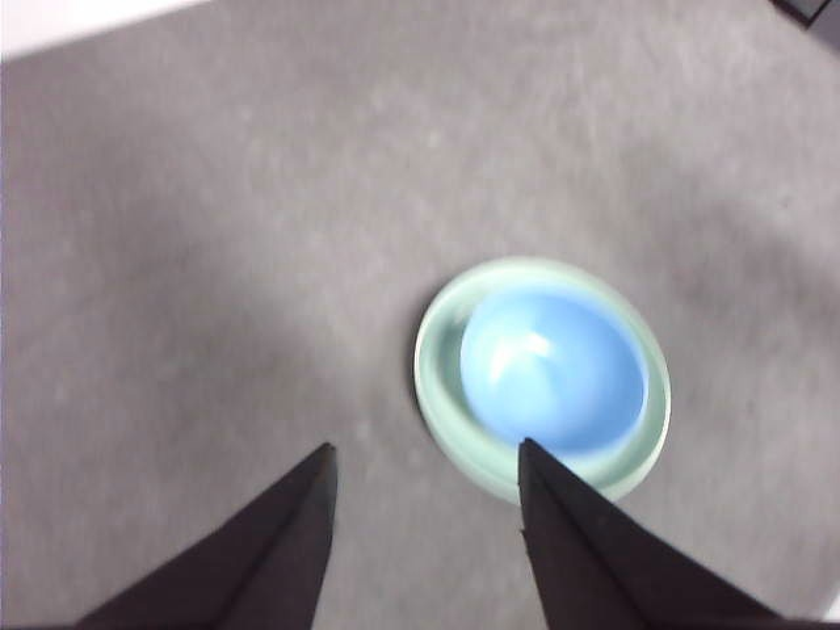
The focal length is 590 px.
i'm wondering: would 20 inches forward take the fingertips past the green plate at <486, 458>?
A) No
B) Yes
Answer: B
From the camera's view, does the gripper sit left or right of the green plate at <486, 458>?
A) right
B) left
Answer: B
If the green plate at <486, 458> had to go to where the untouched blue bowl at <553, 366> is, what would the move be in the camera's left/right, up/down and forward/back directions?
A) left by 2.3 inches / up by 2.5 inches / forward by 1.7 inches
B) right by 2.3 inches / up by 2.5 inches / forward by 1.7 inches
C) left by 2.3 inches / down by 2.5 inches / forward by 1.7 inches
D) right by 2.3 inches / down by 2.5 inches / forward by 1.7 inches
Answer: B
